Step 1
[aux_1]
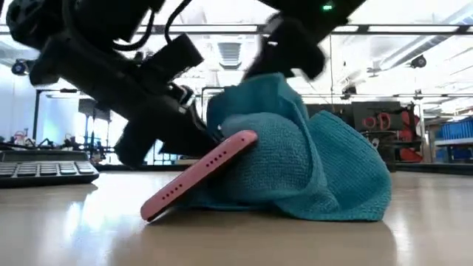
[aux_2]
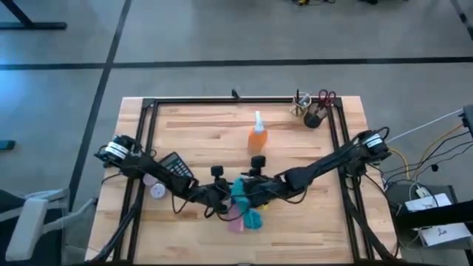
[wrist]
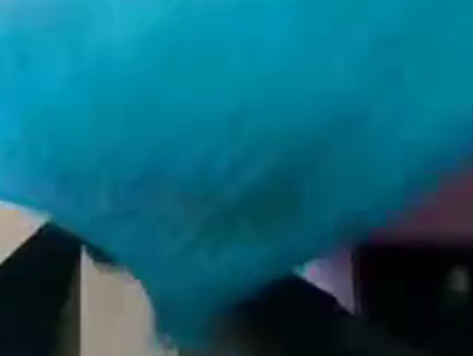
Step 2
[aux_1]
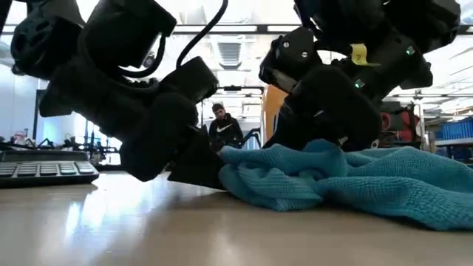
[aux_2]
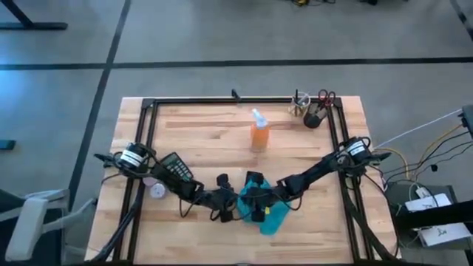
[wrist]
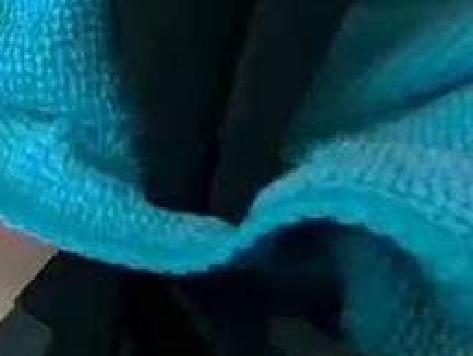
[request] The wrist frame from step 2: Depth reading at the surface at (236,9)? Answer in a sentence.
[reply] Judging by eye, the surface at (236,9) is 0.09 m from the camera.
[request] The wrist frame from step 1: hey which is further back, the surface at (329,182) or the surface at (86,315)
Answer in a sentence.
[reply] For the surface at (329,182) versus the surface at (86,315), the deeper object is the surface at (86,315).
